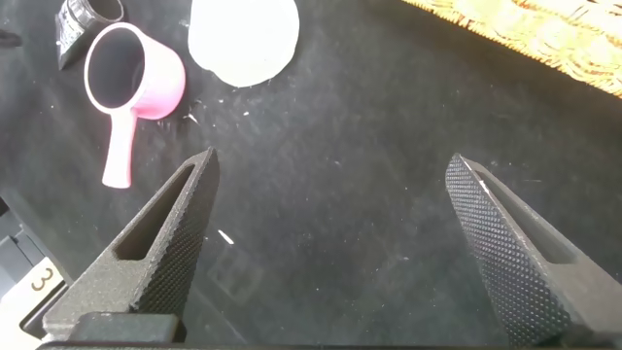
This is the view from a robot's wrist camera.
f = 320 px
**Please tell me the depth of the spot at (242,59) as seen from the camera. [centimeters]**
Roughly 31.5 centimeters

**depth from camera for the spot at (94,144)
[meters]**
Roughly 0.388 meters

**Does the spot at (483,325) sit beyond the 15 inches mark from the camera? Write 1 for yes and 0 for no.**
0

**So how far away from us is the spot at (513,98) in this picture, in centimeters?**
Roughly 22.7 centimeters

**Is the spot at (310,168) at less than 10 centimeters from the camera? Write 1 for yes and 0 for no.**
0

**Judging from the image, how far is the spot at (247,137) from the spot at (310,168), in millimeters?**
Roughly 74 millimeters

